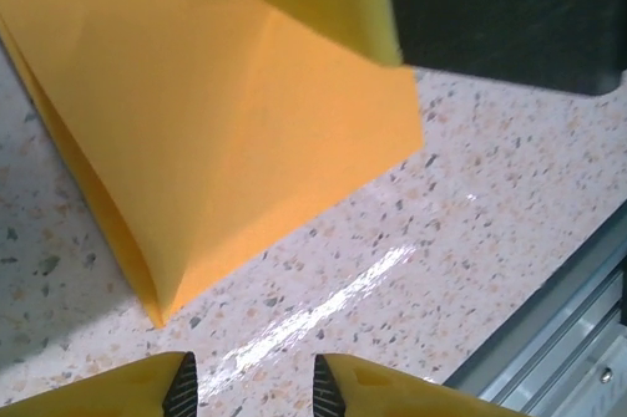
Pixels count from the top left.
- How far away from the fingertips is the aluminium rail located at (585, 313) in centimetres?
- 24.4 cm
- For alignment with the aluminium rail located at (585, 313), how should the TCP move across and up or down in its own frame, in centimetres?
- right: 17.7 cm and down: 9.9 cm
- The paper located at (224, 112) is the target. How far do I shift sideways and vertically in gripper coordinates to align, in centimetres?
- left: 0.7 cm and up: 4.0 cm
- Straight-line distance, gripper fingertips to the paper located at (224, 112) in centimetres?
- 5.7 cm
